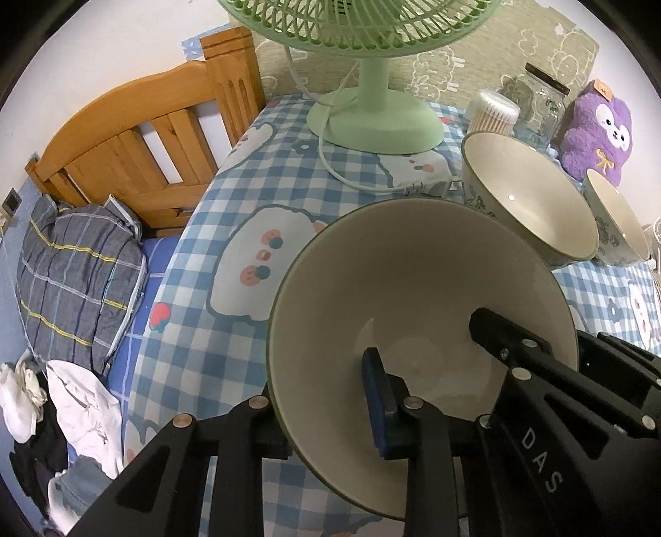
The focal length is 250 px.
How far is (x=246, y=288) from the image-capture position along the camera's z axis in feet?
0.545

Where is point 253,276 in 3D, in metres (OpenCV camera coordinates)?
(-0.055, -0.009, 0.170)

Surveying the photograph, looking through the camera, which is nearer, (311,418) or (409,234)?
(311,418)

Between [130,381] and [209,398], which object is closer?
[209,398]

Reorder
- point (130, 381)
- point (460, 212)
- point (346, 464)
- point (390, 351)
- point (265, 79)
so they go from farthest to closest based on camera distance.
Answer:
point (130, 381) → point (265, 79) → point (390, 351) → point (460, 212) → point (346, 464)

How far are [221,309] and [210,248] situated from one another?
0.056 m

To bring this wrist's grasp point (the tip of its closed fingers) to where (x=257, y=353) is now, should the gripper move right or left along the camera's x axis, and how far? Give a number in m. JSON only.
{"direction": "left", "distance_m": 0.046}

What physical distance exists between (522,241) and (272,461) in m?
0.174

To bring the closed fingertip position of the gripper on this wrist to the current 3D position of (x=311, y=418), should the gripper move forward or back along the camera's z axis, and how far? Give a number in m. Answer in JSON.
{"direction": "back", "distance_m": 0.051}

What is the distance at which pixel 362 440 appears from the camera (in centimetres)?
9.5

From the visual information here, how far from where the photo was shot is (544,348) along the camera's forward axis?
0.250ft

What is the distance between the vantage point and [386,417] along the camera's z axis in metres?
0.073

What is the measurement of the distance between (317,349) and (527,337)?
3.60 inches

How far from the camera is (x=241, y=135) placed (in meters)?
0.359

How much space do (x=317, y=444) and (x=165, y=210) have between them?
720mm

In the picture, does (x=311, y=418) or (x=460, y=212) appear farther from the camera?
(x=460, y=212)

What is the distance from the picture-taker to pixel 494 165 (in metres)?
0.159

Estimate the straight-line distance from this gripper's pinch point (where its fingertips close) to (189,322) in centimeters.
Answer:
10.3

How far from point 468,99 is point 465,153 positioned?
0.973 ft

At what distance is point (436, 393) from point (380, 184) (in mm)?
175

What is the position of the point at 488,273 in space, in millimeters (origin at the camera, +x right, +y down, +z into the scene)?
(79, -8, 112)

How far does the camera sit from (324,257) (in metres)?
0.100

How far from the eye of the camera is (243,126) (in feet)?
1.125

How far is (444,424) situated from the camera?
0.064 m

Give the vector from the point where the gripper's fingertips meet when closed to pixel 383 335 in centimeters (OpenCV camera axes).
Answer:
(2.7, -1.0, 0.0)

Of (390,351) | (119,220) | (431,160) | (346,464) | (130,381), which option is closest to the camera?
(346,464)

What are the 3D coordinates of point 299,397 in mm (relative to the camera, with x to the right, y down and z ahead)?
(-11, 37, 81)
